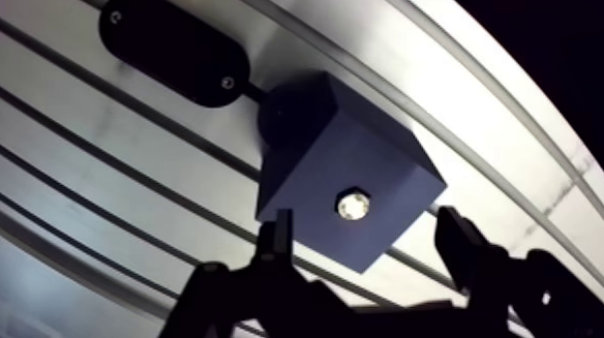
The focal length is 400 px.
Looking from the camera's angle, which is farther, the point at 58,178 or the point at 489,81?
the point at 58,178

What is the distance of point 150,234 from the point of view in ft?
0.980

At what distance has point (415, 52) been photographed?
236 millimetres

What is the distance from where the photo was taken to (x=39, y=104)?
0.793 feet

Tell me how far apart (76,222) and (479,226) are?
33.8cm

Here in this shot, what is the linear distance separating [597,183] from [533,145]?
9.8cm

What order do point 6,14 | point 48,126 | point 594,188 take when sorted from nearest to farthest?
point 6,14
point 48,126
point 594,188

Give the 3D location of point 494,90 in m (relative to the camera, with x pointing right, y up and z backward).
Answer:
(0.137, 0.056, -0.254)

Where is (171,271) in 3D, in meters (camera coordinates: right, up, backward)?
(-0.112, -0.087, -0.319)

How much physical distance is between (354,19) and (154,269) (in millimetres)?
254

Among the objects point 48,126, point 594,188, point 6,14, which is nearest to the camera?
point 6,14

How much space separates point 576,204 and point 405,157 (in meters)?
0.227

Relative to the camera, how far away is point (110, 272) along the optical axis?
0.321m

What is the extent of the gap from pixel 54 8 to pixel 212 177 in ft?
0.542

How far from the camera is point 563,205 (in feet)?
0.976

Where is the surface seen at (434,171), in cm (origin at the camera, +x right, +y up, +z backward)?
(7.2, -0.1, -20.8)

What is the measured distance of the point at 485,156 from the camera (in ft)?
0.893

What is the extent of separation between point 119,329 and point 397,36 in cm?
35.9

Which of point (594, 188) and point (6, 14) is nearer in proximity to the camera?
point (6, 14)

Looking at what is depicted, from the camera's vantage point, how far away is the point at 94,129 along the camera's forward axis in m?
0.254

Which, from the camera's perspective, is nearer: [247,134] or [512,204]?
[247,134]

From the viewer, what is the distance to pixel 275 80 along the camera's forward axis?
24.4 cm

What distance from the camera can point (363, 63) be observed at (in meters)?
0.241
